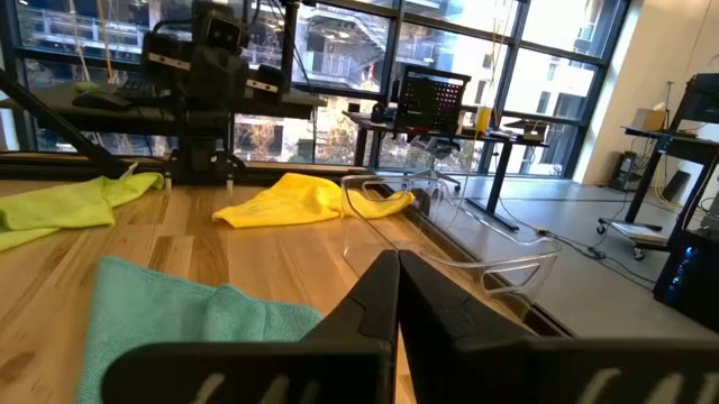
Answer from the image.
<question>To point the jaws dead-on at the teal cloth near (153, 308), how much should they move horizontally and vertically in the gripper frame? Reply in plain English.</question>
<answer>Roughly 21.1 centimetres to the left and 16.0 centimetres down.</answer>
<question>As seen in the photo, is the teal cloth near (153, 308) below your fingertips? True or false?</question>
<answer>True.</answer>
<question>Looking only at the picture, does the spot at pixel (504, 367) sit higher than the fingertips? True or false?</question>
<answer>False.</answer>
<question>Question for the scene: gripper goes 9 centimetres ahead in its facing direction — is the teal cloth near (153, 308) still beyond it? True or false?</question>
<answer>true</answer>
